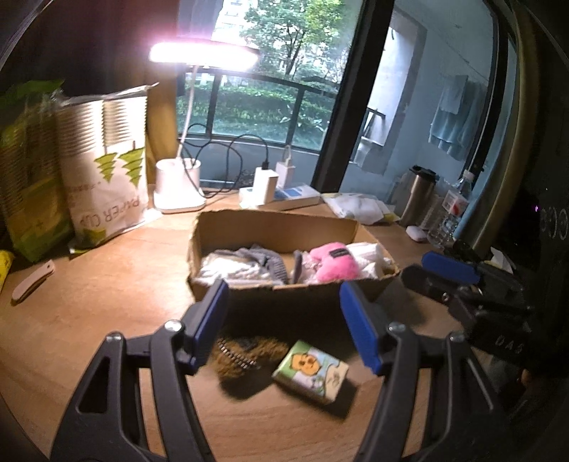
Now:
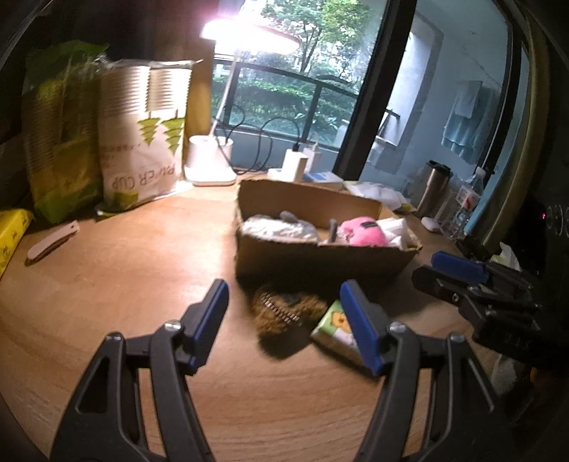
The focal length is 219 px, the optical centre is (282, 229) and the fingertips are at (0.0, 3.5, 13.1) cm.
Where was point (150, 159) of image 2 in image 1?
[112, 195]
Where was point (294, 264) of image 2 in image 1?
[252, 305]
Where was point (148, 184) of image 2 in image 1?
[115, 219]
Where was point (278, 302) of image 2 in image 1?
[234, 348]
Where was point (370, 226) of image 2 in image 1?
[339, 255]
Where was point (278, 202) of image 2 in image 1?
[239, 233]
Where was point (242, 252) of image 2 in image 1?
[197, 297]
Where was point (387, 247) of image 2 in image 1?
[356, 280]
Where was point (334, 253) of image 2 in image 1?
[294, 294]
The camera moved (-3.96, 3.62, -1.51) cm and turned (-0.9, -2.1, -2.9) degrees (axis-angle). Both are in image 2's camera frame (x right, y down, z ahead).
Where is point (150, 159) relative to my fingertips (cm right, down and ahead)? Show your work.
In image 1: (112, 195)
Lens distortion: too large to triangulate
Estimated depth ≈ 25.8 cm
Right of the camera ≈ -18.9 cm
Down from the camera ≈ -10.1 cm
Offset = (right, down, depth) − fingertips = (-18.9, -10.1, 25.8) − (0.0, 3.5, 13.1) = (-18.9, -13.6, 12.7) cm
Would closing now pinch that exact spot? no
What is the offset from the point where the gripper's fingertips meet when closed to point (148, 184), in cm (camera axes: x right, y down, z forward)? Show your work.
In image 1: (115, 219)
Lens distortion: too large to triangulate
Estimated depth ≈ 27.9 cm
Right of the camera ≈ -20.2 cm
Down from the camera ≈ -6.7 cm
Offset = (right, down, depth) − fingertips = (-20.2, -6.7, 27.9) − (0.0, 3.5, 13.1) = (-20.2, -10.2, 14.8) cm
Would closing now pinch that exact spot? no
